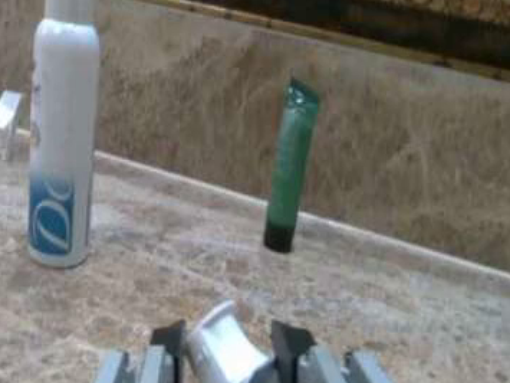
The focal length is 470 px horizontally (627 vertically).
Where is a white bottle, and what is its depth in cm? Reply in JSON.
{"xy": [66, 45], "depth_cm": 26.5}
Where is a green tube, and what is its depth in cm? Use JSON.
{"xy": [303, 104], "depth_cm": 34.9}
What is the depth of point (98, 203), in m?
0.39
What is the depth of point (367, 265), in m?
0.38
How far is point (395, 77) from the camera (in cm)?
41.3
